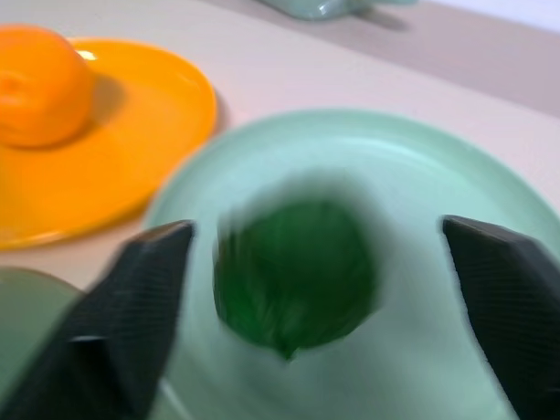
How far does the camera sit from the spot at pixel (x=523, y=282)? (in centimetres)
Answer:
6.8
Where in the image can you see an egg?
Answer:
not in the image
Where in the image can you see a mint plate?
Answer:
(x=468, y=201)
